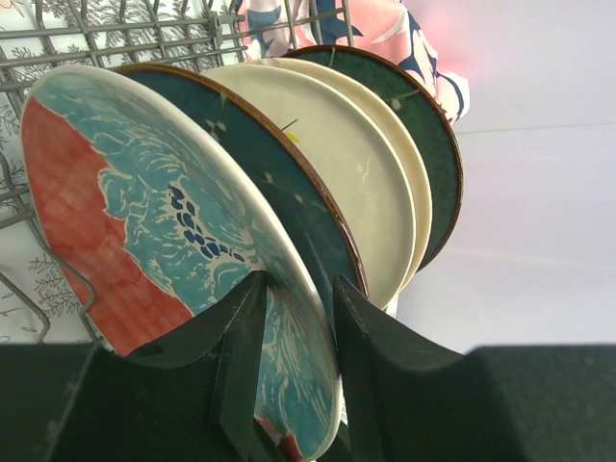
Which is farther out, the point at (177, 378) or the point at (504, 241)? Use a full sentence.
=> In terms of distance to the camera, between the point at (177, 378) and the point at (504, 241) the larger belongs to the point at (504, 241).
Need depth of the point at (506, 320) from the camera. [centimeters] Use a full sentence.
=> The point at (506, 320) appears at a camera distance of 67.9 centimetres.
Is the point at (247, 91) at less than 40 centimetres from the camera?
=> Yes.
How big is the depth gap between the point at (587, 193) and the point at (67, 89), in centimeters? Use a full sentence.
=> The camera's distance to the point at (587, 193) is greater than its distance to the point at (67, 89) by 48.8 centimetres.
what depth is the point at (554, 56) at
[centimeters] Use a full sentence.
=> The depth of the point at (554, 56) is 48.2 centimetres.
